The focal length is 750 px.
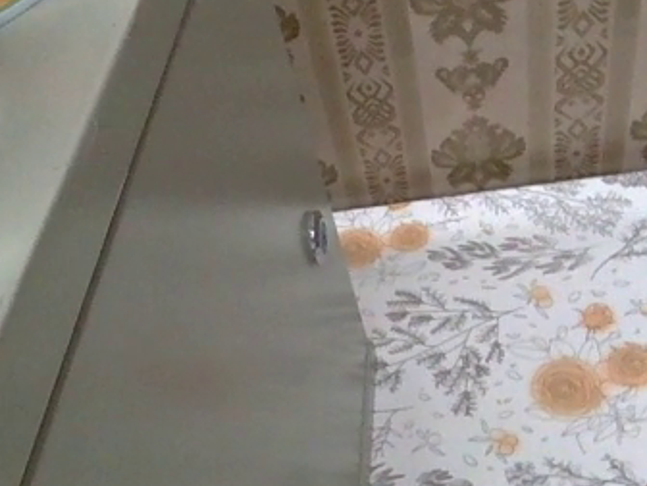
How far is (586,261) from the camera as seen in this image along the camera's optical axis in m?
0.527

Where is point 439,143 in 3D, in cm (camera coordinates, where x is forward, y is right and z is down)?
(57.3, 8.6, -7.4)

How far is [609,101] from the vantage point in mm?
544

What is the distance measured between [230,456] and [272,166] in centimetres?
11.5

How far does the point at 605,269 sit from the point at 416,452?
0.591 feet

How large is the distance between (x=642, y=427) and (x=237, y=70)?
0.331 meters

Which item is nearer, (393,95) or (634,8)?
(634,8)

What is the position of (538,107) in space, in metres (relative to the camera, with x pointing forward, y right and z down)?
(0.548, 0.151, -0.096)

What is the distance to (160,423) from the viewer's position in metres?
0.169

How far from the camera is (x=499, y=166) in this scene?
0.590m

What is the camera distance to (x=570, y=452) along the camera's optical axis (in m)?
0.443

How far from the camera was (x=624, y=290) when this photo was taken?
19.96 inches

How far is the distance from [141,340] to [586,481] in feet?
1.132

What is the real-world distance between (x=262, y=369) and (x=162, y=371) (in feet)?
0.278

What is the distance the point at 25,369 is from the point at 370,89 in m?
0.444

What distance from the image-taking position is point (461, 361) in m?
0.495

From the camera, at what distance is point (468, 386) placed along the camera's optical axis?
48.2 cm

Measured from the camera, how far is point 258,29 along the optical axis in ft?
0.909

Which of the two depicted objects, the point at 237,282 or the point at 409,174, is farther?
the point at 409,174

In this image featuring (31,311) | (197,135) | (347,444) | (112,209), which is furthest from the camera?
(347,444)

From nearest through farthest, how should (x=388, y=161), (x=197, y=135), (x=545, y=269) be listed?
(x=197, y=135) → (x=545, y=269) → (x=388, y=161)

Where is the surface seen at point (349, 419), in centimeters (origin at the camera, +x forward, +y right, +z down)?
(41.3, 1.3, 9.6)
